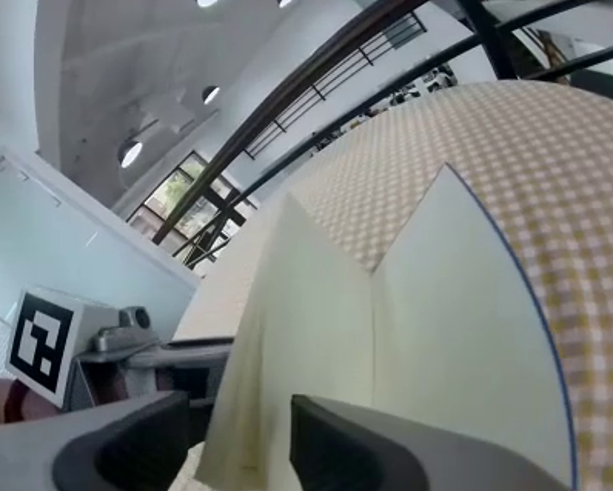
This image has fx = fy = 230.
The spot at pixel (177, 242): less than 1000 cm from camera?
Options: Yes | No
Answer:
Yes
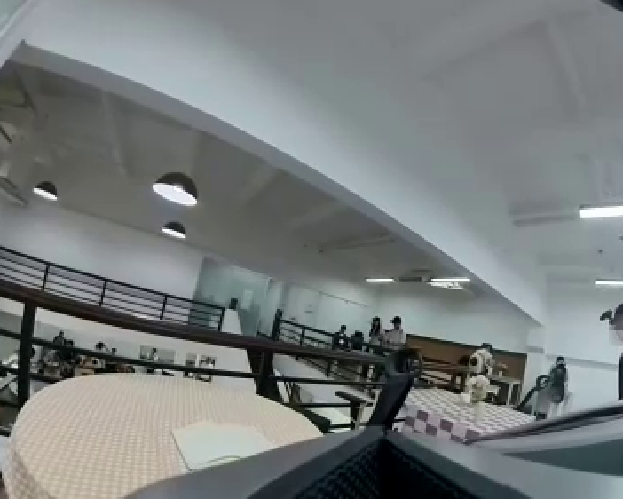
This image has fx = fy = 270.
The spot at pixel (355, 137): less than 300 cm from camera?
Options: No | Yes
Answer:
Yes
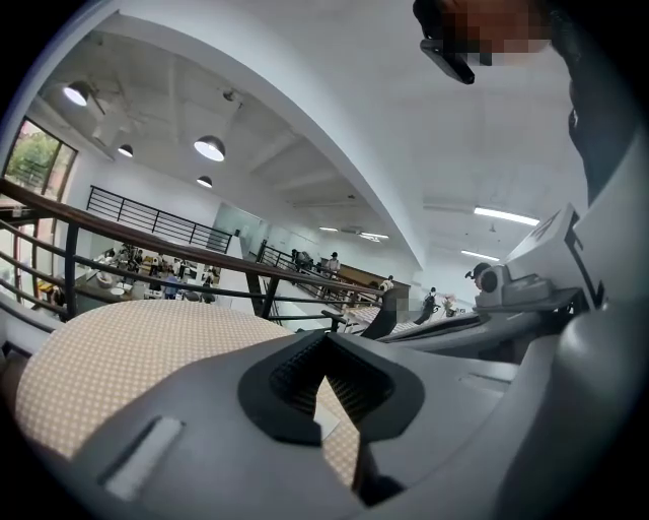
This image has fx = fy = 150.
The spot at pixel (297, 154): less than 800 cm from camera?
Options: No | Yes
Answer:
Yes
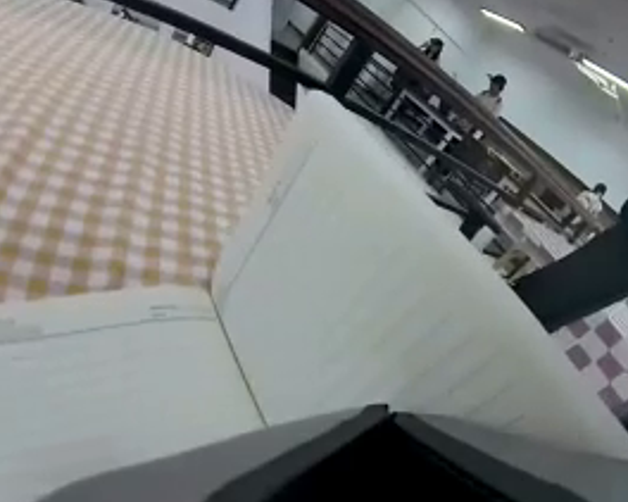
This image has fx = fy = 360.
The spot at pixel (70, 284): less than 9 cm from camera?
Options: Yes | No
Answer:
No
